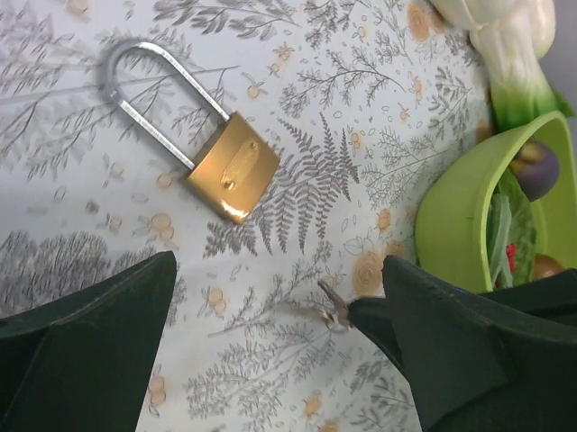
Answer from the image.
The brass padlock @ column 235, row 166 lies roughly 8.7 cm from the fingertips.
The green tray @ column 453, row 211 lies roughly 22.8 cm from the fingertips.
